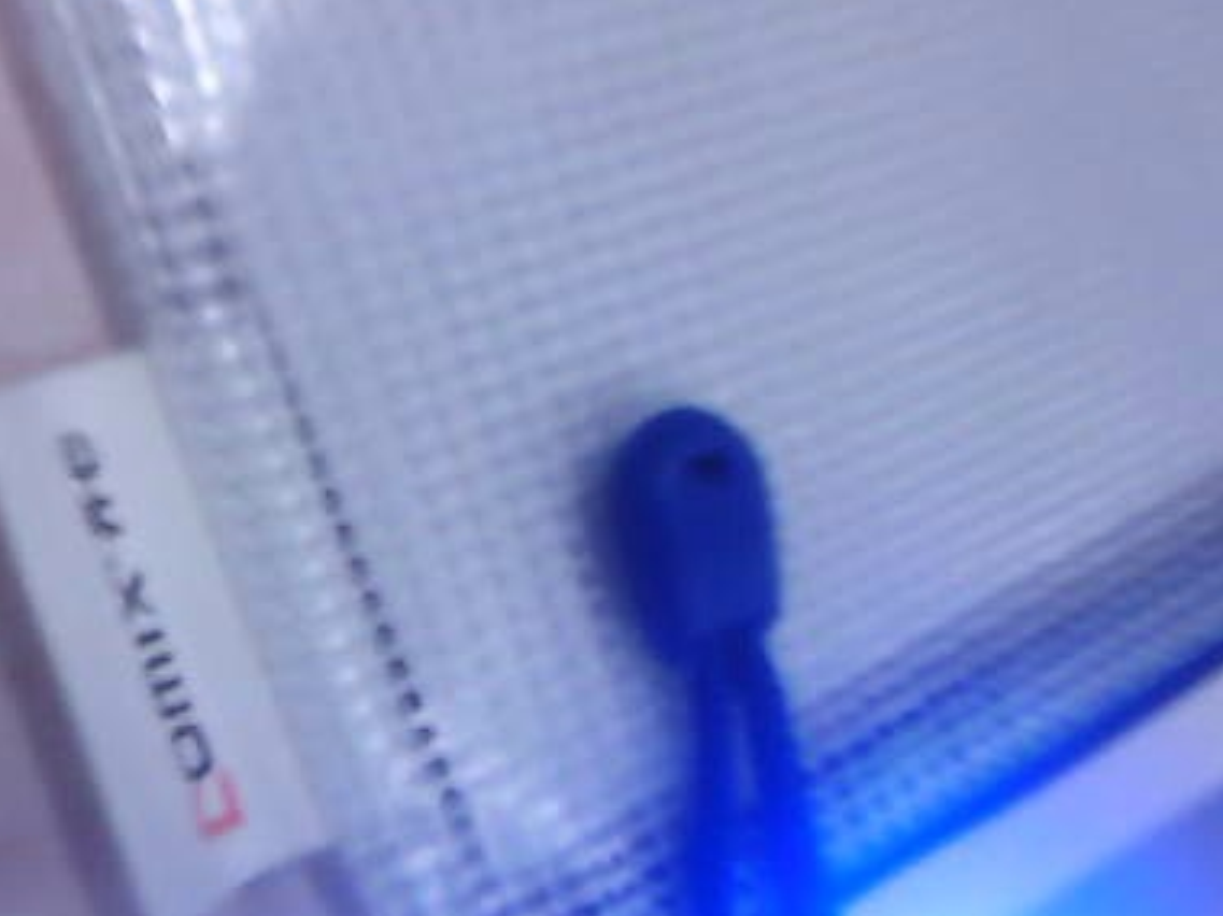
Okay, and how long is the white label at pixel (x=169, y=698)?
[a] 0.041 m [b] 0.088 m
a
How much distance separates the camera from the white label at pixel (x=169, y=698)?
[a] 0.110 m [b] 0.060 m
a
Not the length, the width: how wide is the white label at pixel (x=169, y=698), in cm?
1.3 cm.
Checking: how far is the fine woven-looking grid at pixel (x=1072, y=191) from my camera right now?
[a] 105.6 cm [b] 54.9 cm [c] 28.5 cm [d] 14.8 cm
d
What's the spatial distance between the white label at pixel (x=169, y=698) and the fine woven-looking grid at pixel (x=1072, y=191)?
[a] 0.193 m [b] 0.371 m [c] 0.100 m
c
